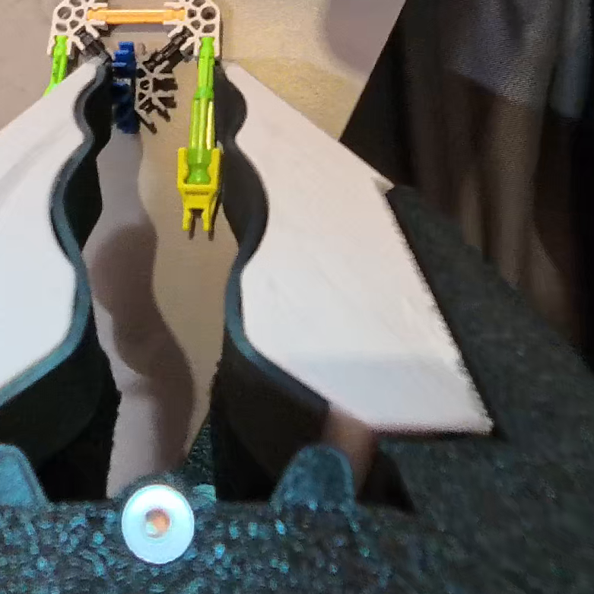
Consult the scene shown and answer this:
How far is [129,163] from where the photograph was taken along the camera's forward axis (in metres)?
0.145

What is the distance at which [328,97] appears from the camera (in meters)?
0.146

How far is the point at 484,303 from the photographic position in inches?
3.33

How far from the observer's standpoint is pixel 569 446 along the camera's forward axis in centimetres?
7.3

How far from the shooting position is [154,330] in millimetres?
148
